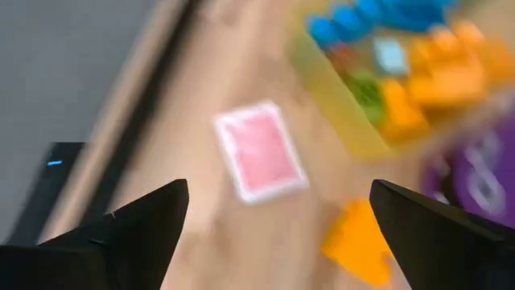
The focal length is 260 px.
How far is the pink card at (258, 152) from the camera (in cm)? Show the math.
Physical size ≈ 6.8 cm
Edge pixels: (228, 164), (291, 140)
Size in pixels = √((291 - 228)² + (164 - 140)²) = 67 px
Distance = focal length · physical size / size in pixels = 260 · 6.8 / 67 = 26.4 cm
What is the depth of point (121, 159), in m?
0.25
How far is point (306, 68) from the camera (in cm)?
28.5
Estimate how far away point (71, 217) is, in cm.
23.0
